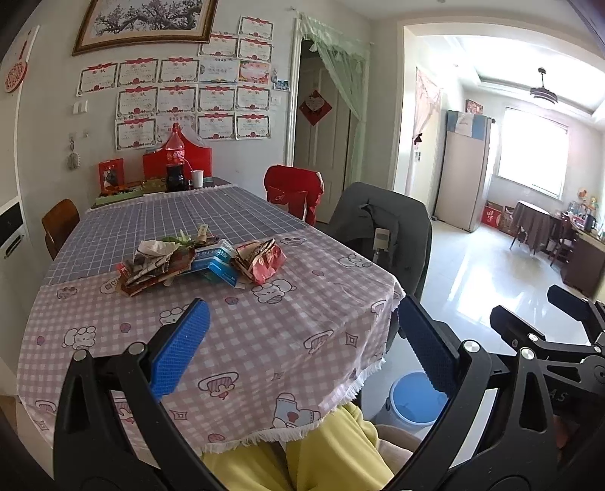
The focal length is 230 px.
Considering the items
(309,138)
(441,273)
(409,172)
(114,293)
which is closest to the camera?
(114,293)

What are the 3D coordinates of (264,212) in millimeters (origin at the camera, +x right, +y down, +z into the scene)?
(-140, -73, 823)

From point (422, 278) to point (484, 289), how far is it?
4.658ft

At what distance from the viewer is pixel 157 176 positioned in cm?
108.6

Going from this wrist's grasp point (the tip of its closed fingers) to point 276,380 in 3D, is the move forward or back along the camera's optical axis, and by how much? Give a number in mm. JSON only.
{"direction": "forward", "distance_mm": 162}

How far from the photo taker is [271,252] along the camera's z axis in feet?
1.589

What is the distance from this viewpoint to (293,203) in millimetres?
1282

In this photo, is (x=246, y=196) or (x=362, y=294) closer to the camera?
(x=362, y=294)

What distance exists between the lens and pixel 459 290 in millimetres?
1616

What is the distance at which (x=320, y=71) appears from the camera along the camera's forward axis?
2211 mm

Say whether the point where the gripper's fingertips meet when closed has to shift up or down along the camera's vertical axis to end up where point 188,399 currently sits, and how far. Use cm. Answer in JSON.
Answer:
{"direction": "down", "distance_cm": 17.4}

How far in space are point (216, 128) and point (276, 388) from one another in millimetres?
1544

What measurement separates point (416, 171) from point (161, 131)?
2661 millimetres

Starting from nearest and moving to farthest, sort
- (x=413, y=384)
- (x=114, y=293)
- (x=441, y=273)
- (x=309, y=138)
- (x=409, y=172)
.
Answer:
(x=114, y=293) → (x=413, y=384) → (x=441, y=273) → (x=409, y=172) → (x=309, y=138)

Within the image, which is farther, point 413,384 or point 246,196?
point 246,196

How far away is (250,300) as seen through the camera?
39.5 centimetres

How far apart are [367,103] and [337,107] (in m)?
0.335

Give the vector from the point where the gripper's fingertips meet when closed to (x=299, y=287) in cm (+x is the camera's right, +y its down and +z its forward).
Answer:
(-0.9, 7.0, 31.3)

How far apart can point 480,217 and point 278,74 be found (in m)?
3.643

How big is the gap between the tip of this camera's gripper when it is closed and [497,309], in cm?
14.0

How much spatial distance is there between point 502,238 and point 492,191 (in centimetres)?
97.0

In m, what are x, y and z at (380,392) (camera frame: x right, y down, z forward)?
(0.352, 0.737, 0.854)

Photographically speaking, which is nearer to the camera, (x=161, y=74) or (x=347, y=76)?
(x=161, y=74)

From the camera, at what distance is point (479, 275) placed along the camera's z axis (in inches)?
71.86

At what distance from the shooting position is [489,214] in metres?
3.208

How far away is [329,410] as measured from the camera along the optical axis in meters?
0.320

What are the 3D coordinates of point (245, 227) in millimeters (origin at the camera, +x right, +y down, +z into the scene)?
(-180, -19, 699)
